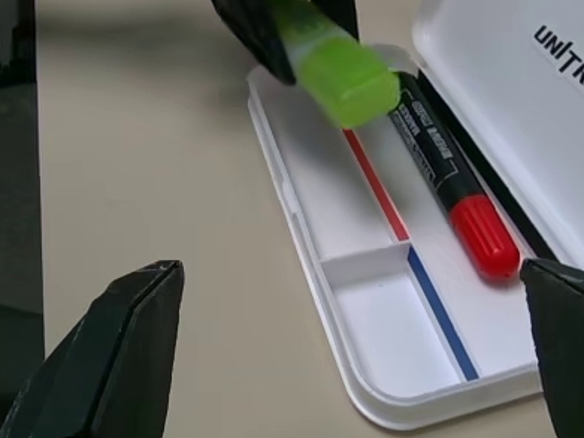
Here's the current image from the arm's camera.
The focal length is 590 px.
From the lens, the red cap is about 22 centimeters away.
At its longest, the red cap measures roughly 4 centimeters.
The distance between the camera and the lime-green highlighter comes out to 21 centimeters.
